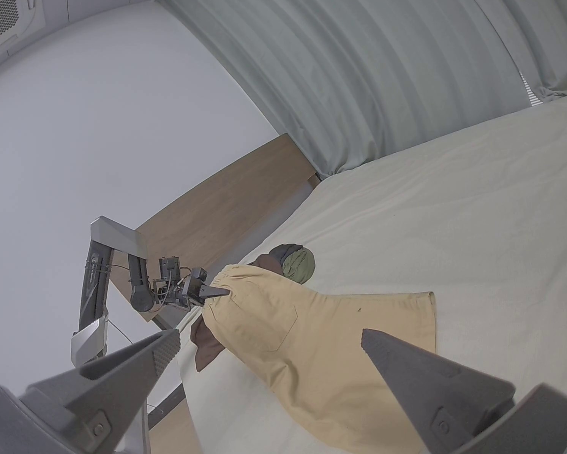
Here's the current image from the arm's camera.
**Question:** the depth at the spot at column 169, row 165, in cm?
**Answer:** 101.3 centimetres

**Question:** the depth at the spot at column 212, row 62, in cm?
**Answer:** 125.9 centimetres

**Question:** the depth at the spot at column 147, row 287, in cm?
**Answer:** 39.6 centimetres

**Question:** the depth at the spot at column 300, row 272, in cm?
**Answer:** 57.5 centimetres

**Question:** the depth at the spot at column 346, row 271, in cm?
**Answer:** 48.5 centimetres

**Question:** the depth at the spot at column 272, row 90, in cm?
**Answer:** 128.0 centimetres

